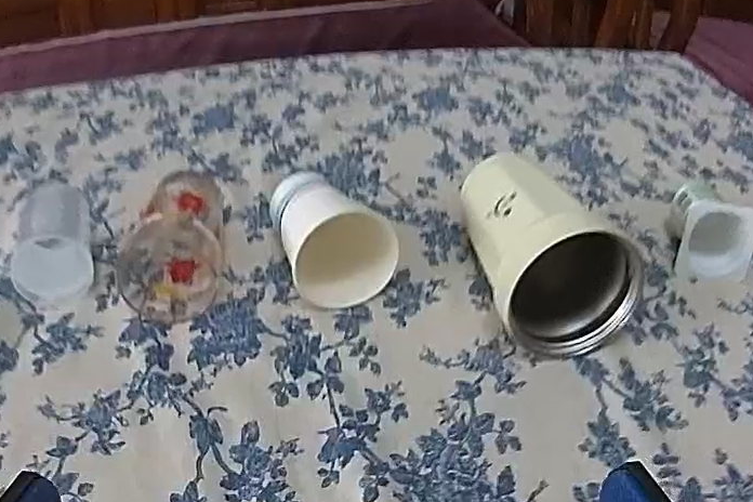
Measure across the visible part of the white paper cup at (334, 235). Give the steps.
Actual size ≈ 6.7 cm
Endpoints: (284, 253), (385, 219)
Apparent size = √((385 − 284)² + (253 − 219)²) = 107 px
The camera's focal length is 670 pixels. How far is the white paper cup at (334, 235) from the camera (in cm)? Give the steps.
Depth = focal length × actual size / apparent size = 670 × 6.7 / 107 = 42.0 cm
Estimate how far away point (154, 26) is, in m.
1.26
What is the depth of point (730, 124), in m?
0.68
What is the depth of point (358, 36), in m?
1.16
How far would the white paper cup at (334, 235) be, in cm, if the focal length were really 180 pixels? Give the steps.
Depth = focal length × actual size / apparent size = 180 × 6.7 / 107 = 11.3 cm
